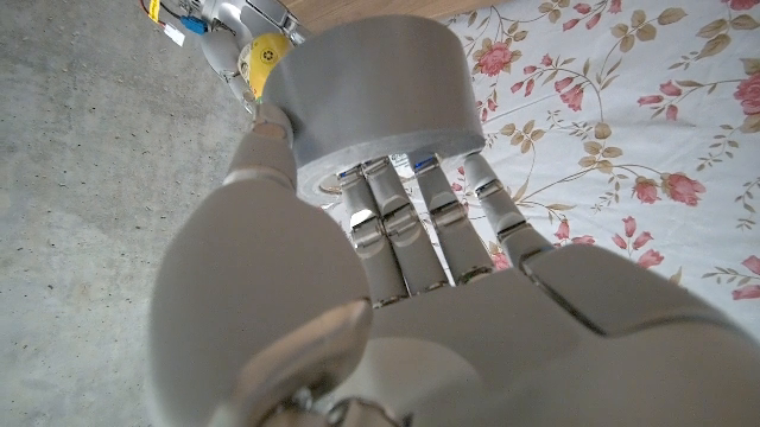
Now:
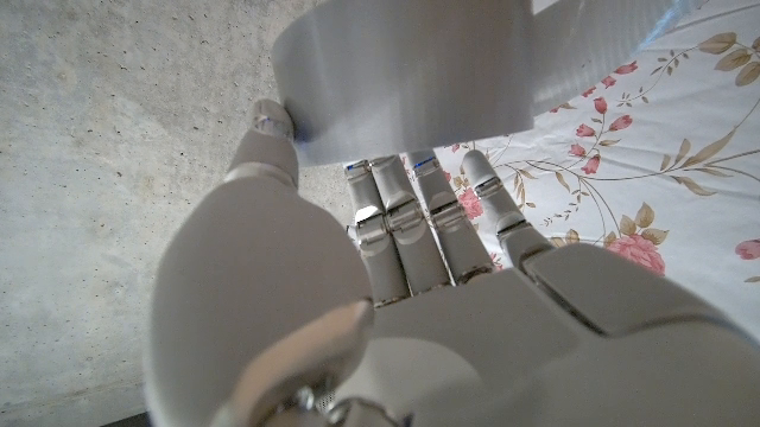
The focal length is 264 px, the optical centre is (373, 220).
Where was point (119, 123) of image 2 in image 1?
[54, 237]
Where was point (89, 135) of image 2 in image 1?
[19, 253]
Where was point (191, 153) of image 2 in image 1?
[133, 252]
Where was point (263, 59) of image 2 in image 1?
[203, 159]
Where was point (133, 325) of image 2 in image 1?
out of view
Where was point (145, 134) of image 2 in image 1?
[83, 242]
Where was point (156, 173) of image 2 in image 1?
[93, 278]
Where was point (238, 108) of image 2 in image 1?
[181, 203]
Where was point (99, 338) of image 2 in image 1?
out of view
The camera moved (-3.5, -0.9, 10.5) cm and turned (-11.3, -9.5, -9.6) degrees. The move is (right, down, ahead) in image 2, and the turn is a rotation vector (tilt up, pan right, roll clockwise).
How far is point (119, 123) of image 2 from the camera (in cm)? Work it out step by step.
In image 1: (54, 237)
Lens distortion: small, but non-square pixels can throw off triangulation
Estimated depth ≈ 58.8 cm
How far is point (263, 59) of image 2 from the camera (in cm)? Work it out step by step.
In image 1: (203, 159)
Lens distortion: small, but non-square pixels can throw off triangulation
Estimated depth ≈ 68.2 cm
